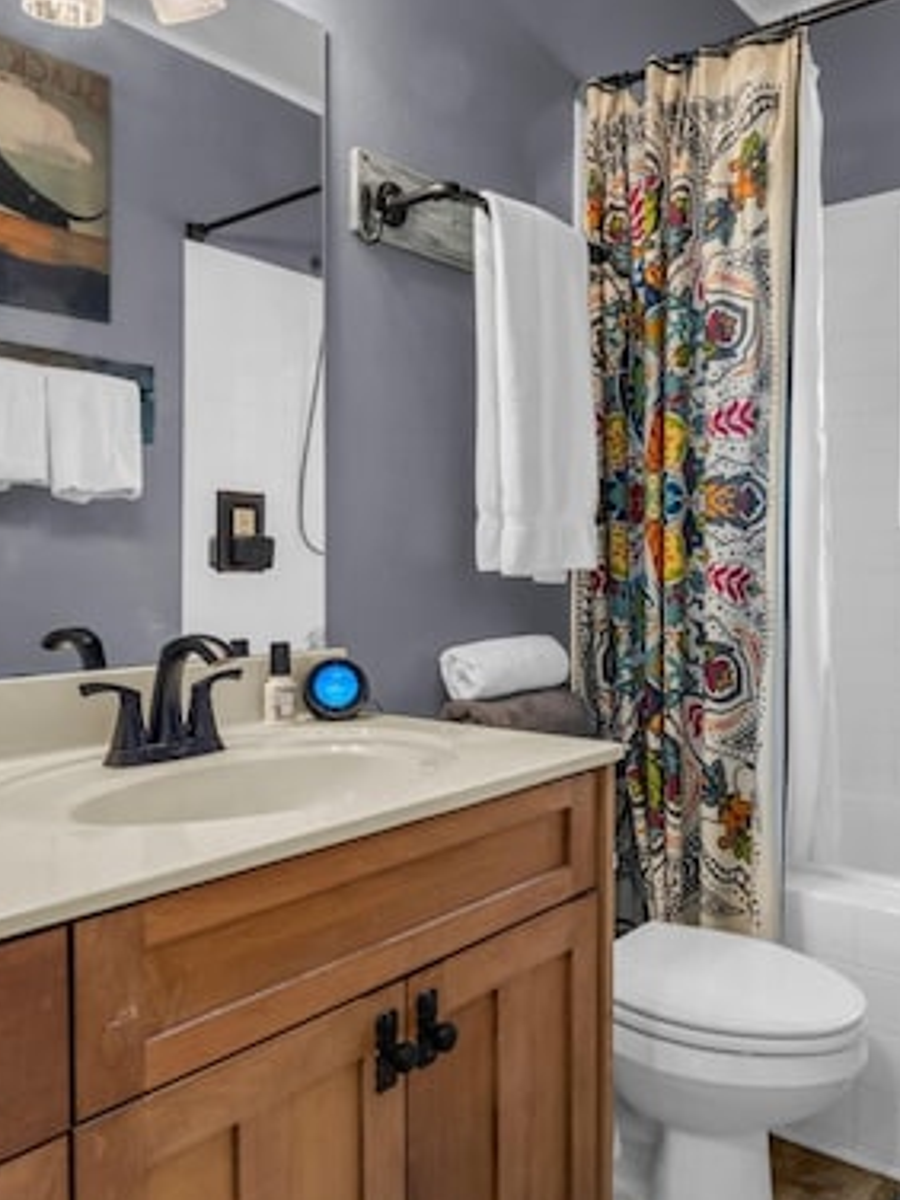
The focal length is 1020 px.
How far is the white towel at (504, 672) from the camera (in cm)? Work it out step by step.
Opposite edges: (441, 680), (569, 654)
Actual span ~ 24.5 cm
Span in the image = sqrt((569 - 441)**2 + (680 - 654)**2) = 131 px
Distance = focal length * actual span / span in the image = 1020 * 24.5 / 131 = 190.8 cm
